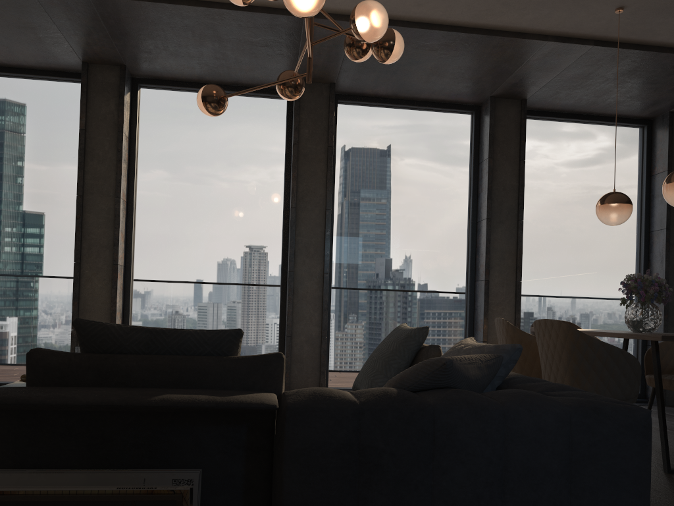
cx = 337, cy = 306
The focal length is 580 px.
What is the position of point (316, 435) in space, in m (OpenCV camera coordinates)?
(-0.05, 0.35, 1.59)

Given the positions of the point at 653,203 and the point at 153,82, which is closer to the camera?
the point at 153,82

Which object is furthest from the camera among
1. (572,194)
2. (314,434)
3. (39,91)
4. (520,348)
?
(572,194)

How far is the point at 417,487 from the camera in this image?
5.31 ft

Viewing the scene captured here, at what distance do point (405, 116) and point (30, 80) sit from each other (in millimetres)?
3588

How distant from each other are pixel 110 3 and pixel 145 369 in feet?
11.7

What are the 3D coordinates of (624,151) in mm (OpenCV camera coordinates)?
(3063, -1645, 6196)

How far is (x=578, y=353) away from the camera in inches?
123

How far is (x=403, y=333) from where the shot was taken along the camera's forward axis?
3.07 metres

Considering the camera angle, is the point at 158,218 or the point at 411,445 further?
the point at 158,218

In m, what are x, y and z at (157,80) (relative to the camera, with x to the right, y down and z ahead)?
(-1.71, -2.15, 5.54)

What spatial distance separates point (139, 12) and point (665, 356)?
183 inches

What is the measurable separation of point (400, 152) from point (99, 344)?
4613mm

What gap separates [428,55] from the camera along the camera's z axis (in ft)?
16.0

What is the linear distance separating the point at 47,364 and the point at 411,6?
3.66 meters

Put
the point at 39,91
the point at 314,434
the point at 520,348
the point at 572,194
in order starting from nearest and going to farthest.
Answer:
the point at 314,434, the point at 520,348, the point at 39,91, the point at 572,194

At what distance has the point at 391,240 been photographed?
586 cm

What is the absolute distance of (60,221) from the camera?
5.46 meters

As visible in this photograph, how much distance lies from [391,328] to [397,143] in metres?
1.87

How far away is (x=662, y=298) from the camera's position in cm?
371

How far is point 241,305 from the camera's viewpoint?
5.67m

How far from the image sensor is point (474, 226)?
5933 millimetres

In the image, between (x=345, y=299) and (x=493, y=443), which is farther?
(x=345, y=299)
